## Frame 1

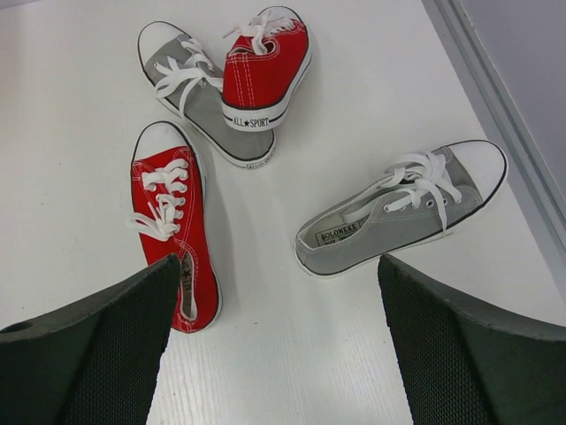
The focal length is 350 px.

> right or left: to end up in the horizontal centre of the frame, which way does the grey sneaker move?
right
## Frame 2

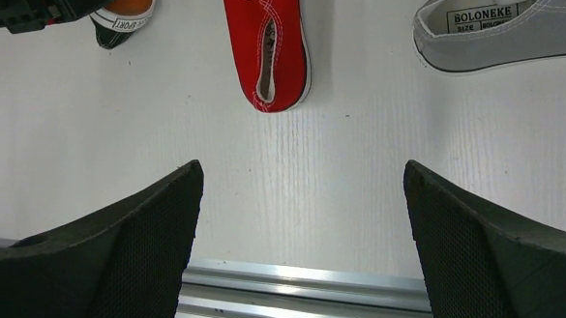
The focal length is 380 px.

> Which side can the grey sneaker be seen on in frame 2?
right
